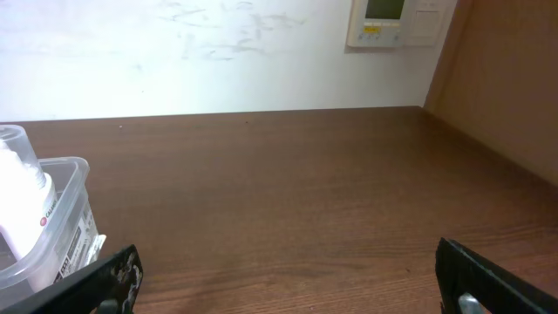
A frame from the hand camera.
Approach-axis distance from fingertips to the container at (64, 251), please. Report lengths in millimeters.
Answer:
roughly 89 mm
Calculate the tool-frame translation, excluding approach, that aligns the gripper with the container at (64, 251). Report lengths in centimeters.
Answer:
left: 16.0 cm, down: 8.2 cm
